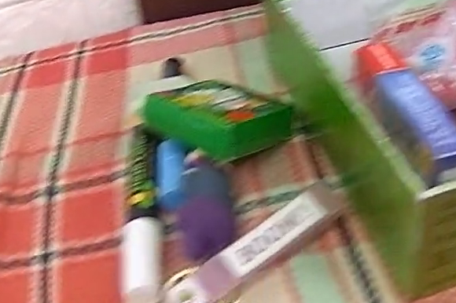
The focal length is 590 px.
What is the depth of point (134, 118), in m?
0.36
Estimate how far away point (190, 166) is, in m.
0.29
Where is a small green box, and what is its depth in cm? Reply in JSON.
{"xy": [228, 122], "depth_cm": 28.2}
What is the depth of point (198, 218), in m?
0.27
